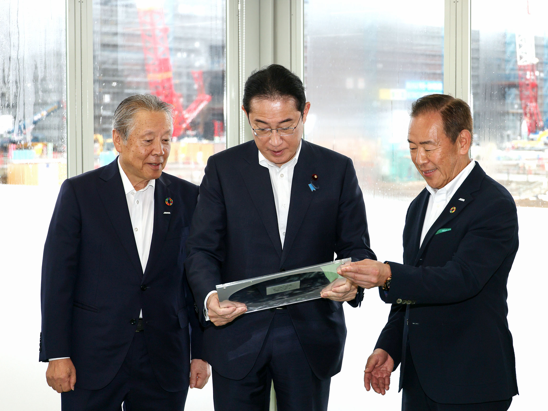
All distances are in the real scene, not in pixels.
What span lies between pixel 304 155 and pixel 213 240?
0.50 meters

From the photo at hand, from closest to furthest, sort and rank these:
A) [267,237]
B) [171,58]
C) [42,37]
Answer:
[267,237]
[42,37]
[171,58]

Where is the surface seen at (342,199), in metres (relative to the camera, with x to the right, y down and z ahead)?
(0.28, -0.02, 2.21)

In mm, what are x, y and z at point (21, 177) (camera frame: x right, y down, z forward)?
(-1460, -162, 3196)

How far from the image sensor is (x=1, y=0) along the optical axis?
3064mm

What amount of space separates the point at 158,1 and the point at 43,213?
5.18 feet

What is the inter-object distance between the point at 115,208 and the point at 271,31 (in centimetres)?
228

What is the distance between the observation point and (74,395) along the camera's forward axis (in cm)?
226

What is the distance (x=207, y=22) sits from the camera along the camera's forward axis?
3.94 m

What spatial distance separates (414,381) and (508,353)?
1.19 ft

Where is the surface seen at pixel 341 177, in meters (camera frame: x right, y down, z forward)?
(0.27, -0.11, 2.22)

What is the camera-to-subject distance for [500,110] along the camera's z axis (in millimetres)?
3339

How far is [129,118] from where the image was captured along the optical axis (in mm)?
2335

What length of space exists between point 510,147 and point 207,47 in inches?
84.8

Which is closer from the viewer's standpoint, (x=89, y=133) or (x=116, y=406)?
(x=116, y=406)

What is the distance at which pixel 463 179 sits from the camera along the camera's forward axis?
207 centimetres

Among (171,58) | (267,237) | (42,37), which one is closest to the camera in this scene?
(267,237)

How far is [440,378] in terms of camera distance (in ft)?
6.49

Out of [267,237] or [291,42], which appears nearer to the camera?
[267,237]

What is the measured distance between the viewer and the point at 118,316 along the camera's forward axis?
2257 millimetres

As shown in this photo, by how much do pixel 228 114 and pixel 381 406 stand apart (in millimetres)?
2309

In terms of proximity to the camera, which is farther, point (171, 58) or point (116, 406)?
point (171, 58)

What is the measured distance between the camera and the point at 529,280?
129 inches
